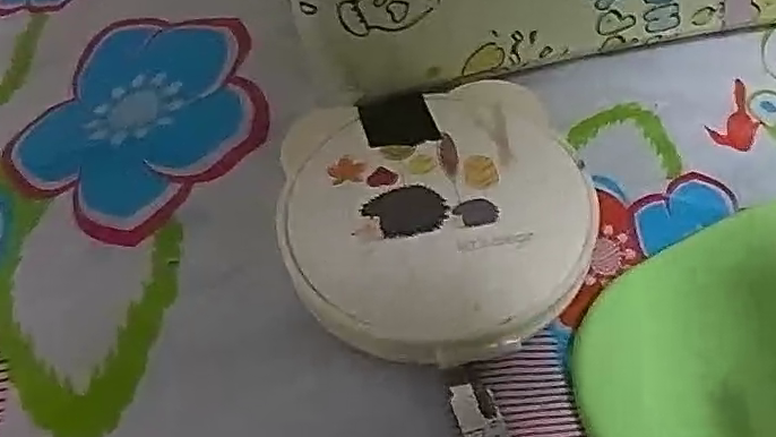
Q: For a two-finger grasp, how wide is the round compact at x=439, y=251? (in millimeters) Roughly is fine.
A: 72 mm.
